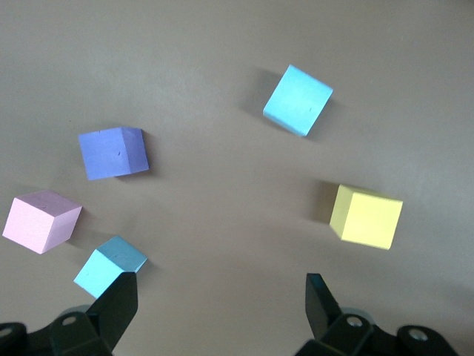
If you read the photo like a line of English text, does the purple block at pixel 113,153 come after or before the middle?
before
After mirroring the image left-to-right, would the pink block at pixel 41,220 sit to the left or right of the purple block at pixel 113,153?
right
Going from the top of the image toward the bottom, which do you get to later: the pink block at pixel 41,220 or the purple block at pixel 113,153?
the pink block
